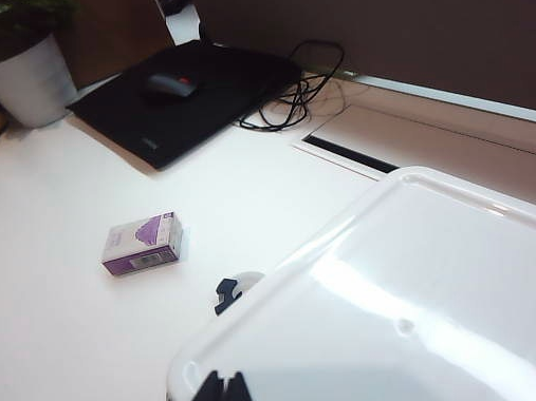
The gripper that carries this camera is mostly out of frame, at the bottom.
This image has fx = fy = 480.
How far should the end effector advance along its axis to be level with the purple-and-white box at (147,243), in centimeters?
about 33.7 centimeters
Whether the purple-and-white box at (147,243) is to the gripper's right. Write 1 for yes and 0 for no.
0
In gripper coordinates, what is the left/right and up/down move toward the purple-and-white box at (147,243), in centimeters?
left: 12.7 centimeters, down: 21.1 centimeters
